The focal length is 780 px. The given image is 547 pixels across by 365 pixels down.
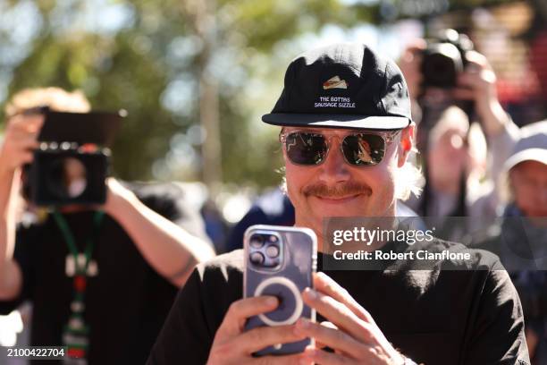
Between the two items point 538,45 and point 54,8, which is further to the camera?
point 54,8

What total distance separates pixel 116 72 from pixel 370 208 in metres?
18.1

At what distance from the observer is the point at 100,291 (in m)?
2.98

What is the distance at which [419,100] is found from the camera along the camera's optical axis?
334 cm

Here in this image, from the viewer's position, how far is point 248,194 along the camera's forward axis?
23734mm

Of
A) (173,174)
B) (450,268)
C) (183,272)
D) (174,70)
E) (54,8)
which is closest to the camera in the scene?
(450,268)

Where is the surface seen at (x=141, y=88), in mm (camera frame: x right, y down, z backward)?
(-3260, -2332, -19328)

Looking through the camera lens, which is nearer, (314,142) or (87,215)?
(314,142)

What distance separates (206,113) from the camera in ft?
50.2

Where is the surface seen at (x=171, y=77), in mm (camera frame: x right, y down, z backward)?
(-2521, -2587, -19250)

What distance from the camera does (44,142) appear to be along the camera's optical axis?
2.81m

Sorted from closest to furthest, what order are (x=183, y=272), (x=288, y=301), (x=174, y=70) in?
(x=288, y=301) → (x=183, y=272) → (x=174, y=70)

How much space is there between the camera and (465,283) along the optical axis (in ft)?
5.66

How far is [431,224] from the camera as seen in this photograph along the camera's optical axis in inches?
82.8

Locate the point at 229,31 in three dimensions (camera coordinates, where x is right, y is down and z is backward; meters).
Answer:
(-0.89, -3.01, -15.64)

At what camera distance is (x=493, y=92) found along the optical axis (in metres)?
3.53

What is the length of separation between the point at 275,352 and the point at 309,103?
63 centimetres

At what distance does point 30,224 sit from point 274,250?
201cm

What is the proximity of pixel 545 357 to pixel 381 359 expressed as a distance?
150 centimetres

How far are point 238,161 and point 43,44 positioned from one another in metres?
10.4

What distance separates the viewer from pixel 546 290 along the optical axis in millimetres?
2748

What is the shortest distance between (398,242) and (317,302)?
517 millimetres

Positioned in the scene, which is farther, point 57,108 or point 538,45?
point 538,45
